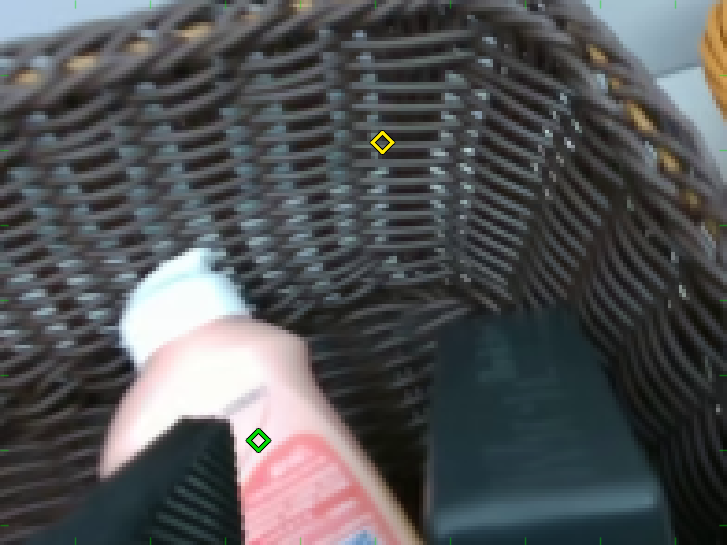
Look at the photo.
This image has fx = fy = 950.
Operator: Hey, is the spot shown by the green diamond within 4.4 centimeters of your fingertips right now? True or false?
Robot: False.
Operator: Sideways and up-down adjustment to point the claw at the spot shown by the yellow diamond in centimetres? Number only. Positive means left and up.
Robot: [3.2, 0.0]
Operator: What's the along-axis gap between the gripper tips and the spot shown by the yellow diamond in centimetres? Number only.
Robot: 12.1
